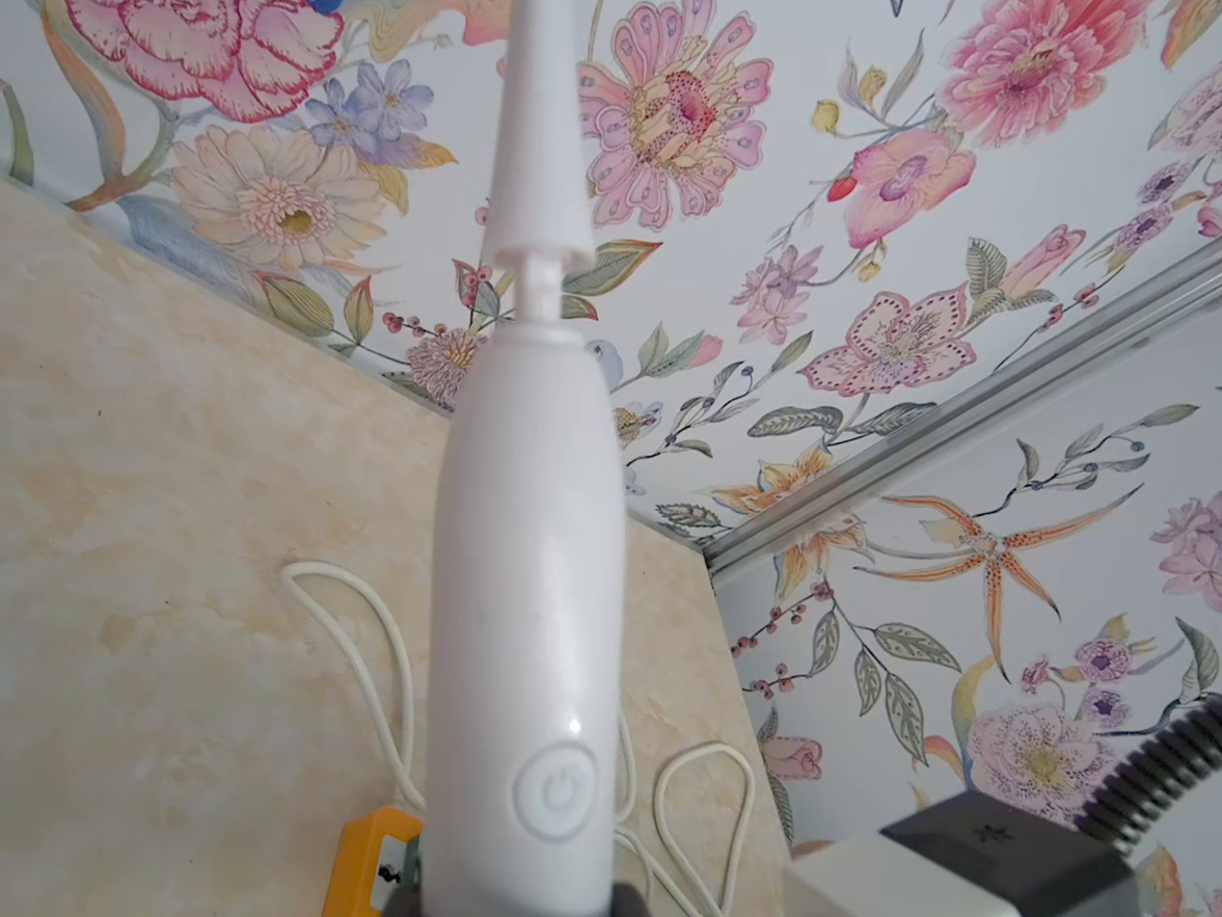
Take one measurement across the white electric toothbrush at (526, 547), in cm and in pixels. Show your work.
True size ≈ 1.9 cm
Opposite edges: (434, 545), (623, 550)
Size in pixels = √((623 − 434)² + (550 − 545)²) = 189 px
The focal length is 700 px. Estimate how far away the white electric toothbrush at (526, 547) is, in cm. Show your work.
Distance = focal length × true size / size in pixels = 700 × 1.9 / 189 = 7.0 cm
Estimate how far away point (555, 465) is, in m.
0.068
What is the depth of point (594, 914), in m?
0.072
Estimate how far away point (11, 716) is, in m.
0.304
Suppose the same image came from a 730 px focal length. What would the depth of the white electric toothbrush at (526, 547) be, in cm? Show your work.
Distance = focal length × true size / size in pixels = 730 × 1.9 / 189 = 7.3 cm
